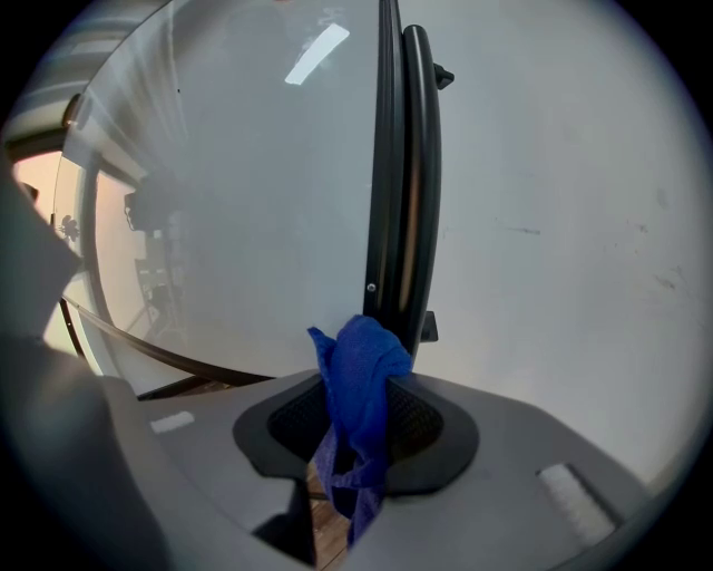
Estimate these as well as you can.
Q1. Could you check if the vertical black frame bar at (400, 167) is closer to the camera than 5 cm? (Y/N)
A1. N

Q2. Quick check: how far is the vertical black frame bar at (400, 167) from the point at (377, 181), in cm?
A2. About 1.7 cm apart.

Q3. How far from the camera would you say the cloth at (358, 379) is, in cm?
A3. That's 8.0 cm.

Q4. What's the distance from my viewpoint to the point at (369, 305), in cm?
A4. Roughly 10.9 cm from the viewpoint.

